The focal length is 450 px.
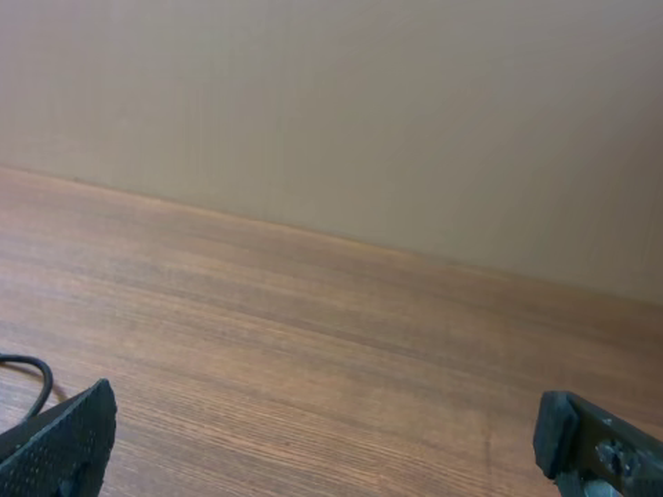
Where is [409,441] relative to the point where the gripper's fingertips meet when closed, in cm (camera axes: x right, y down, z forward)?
(5.8, 10.8, 23.5)

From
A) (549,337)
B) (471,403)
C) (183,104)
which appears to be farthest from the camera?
(183,104)

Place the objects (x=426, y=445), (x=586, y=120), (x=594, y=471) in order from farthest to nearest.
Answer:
1. (x=586, y=120)
2. (x=426, y=445)
3. (x=594, y=471)

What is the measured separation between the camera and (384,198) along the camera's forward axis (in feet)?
2.021

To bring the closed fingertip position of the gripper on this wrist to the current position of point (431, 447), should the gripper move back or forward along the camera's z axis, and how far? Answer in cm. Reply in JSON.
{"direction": "forward", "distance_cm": 23.2}

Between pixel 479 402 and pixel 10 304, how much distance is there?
42.7 centimetres

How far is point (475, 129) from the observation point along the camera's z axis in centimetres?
55.7

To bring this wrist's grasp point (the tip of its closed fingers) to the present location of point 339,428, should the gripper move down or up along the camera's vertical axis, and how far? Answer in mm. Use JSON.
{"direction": "down", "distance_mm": 99}

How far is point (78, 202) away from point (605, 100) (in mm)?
697

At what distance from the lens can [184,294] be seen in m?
0.462

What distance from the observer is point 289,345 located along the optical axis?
1.346ft

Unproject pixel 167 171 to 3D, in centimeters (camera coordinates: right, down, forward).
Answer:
(-24.5, -11.5, 67.0)

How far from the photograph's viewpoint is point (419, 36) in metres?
0.530

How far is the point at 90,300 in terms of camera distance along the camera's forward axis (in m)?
0.430

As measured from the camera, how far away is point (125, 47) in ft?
2.002

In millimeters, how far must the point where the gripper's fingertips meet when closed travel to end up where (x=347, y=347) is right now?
331

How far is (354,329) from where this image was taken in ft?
1.467

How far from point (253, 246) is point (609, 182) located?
17.86 inches

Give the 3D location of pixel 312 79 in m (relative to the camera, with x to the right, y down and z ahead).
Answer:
(-0.024, -0.218, 0.575)

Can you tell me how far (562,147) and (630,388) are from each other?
0.286 m

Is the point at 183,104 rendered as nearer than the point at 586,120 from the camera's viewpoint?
No

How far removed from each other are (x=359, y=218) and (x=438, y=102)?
0.610 feet

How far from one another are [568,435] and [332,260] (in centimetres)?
49.3

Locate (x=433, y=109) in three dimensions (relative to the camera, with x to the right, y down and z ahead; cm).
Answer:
(12.7, -17.4, 55.9)

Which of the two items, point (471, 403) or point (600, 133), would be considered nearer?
point (471, 403)

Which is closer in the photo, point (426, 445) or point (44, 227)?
point (426, 445)

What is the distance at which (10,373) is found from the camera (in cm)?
33.4
